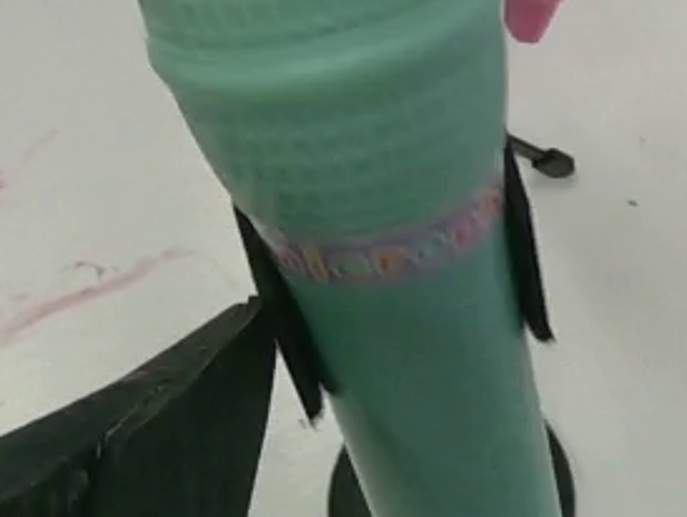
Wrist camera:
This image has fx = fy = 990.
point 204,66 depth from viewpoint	10 centimetres.
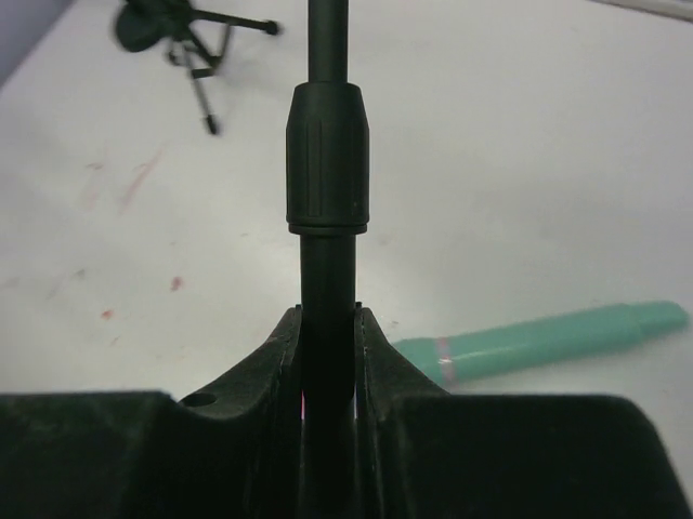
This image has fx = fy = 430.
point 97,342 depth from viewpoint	46 centimetres.
